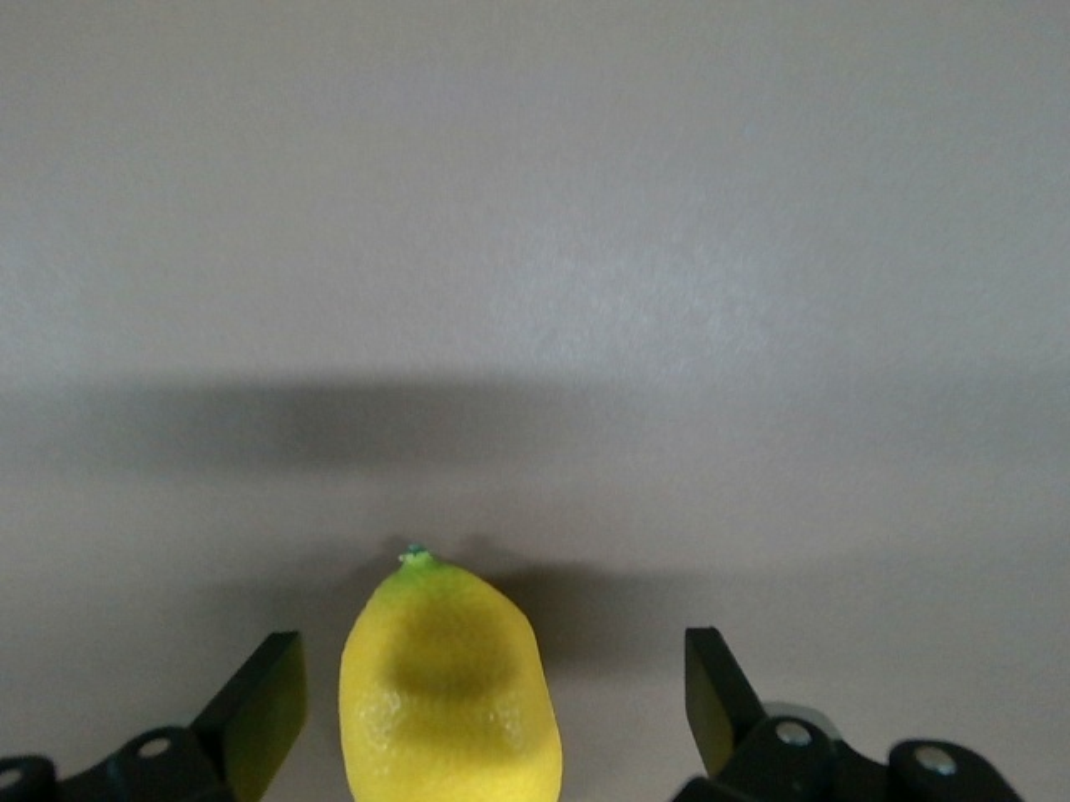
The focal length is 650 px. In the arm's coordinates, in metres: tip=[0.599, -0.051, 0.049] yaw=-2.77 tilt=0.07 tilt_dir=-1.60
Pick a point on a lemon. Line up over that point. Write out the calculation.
Lemon: pixel (443, 697)
Spot straight below the gripper: (498, 609)
Offset right in the picture ≈ -0.014 m
Offset up in the picture ≈ -0.014 m
Picture right, in the arm's axes = (cos(yaw), sin(yaw)) = (cos(-2.77), sin(-2.77)) = (-0.932, -0.363)
Picture up, in the arm's axes = (-sin(yaw), cos(yaw)) = (0.363, -0.932)
Move = offset right · picture right + offset up · picture up = -0.014 · (-0.932, -0.363) + (-0.014) · (0.363, -0.932) = (0.008, 0.018) m
New position = tip + move = (0.599, -0.051) + (0.008, 0.018) = (0.607, -0.033) m
Distance to move = √(0.008² + 0.018²) = 0.01970 m
Lined up to begin with (within 0.02 m)? 0.01970 < 0.02, so yes
